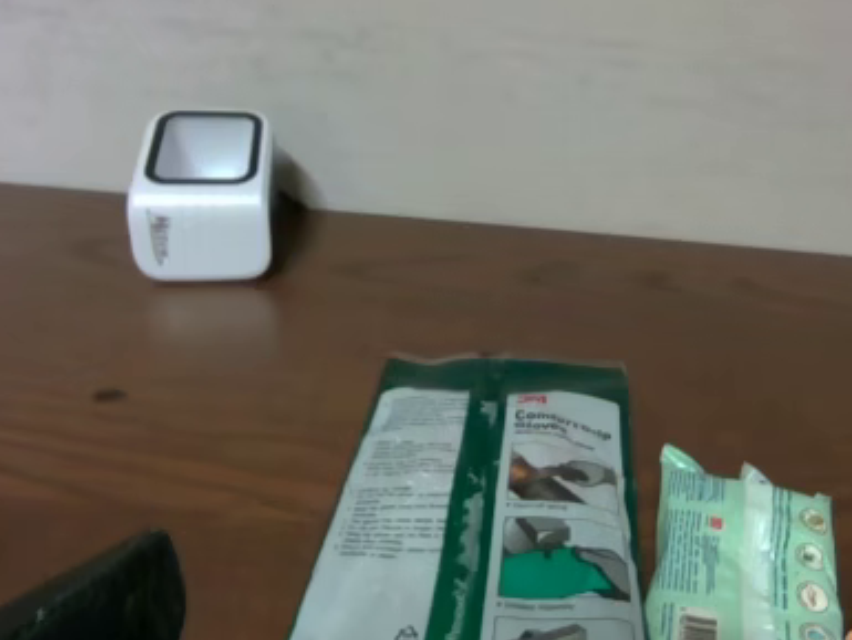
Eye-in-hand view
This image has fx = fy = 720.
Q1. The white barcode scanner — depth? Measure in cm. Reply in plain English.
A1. I'd say 46.8 cm.

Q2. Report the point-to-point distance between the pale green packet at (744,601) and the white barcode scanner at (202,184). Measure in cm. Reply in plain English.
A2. Somewhere around 40.6 cm.

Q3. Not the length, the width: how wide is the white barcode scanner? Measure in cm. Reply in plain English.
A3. About 8.9 cm, judging by the image.

